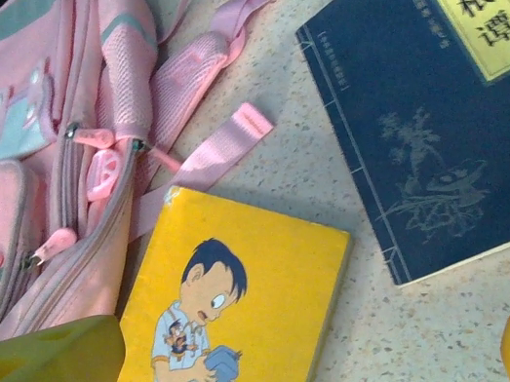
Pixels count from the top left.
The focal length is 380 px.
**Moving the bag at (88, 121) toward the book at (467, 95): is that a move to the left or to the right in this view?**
right

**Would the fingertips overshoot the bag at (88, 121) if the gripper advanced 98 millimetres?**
nope

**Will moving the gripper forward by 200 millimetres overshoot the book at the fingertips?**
yep

